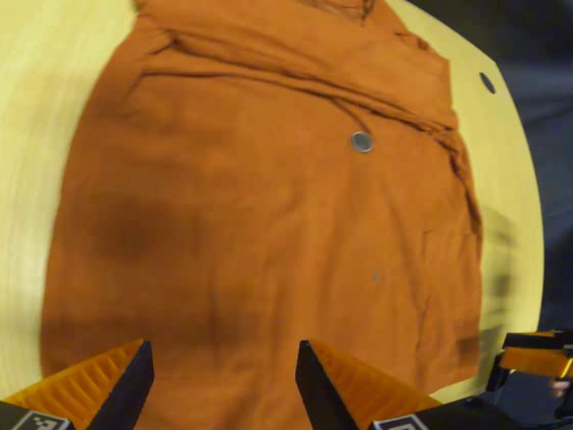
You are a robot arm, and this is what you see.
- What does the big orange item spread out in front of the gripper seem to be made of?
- It seems to be made of soft woven fabric.
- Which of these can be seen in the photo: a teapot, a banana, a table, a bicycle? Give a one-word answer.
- Table
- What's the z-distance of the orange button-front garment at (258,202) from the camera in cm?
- ~22.6 cm
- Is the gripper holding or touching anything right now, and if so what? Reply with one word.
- Nothing
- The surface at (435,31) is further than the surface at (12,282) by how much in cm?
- ~31.2 cm
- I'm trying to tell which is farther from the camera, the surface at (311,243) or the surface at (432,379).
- the surface at (432,379)
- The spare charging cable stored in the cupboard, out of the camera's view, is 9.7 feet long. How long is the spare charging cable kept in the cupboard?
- 9.7 feet
